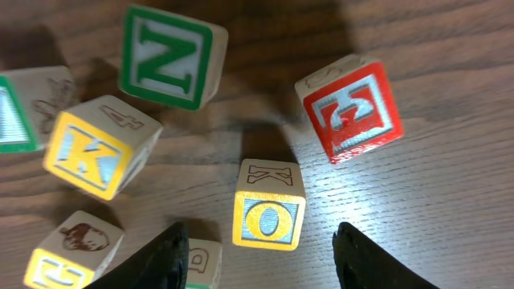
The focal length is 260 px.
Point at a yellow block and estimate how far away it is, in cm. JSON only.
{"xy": [83, 148], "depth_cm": 10.2}
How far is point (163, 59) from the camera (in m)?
0.088
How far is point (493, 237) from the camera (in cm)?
14.6
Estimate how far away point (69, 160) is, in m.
0.104
